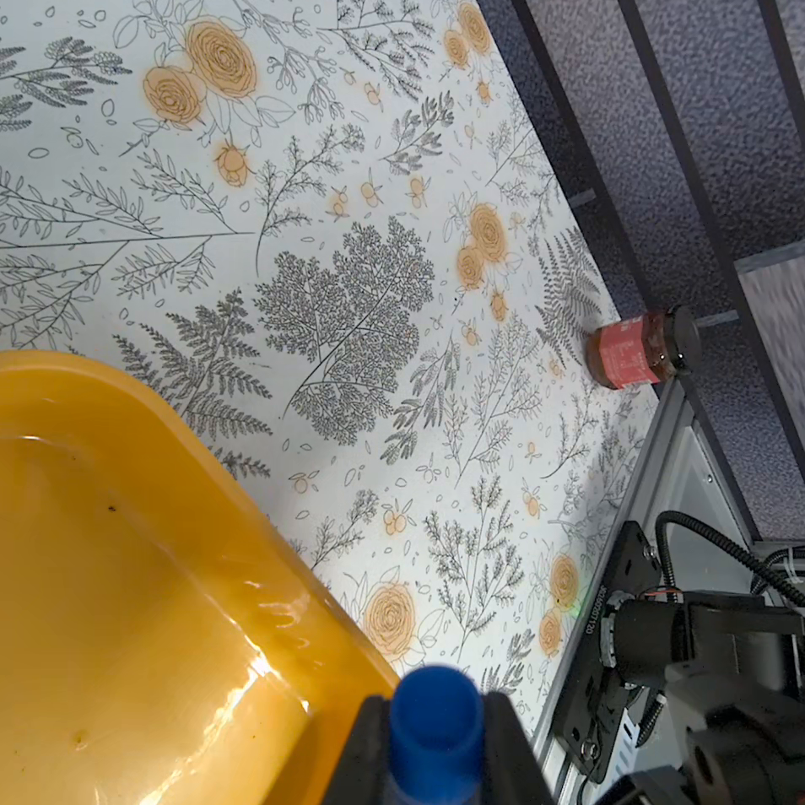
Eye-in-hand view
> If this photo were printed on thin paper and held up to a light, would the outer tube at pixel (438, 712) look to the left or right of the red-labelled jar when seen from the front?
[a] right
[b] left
b
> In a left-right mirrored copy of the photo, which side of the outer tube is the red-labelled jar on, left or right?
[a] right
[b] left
b
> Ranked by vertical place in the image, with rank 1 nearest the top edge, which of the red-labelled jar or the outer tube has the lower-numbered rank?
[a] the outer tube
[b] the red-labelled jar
b
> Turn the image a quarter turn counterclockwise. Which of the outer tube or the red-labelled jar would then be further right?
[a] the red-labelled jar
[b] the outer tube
b
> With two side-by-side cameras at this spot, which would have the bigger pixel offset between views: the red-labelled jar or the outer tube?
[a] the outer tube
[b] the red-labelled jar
a
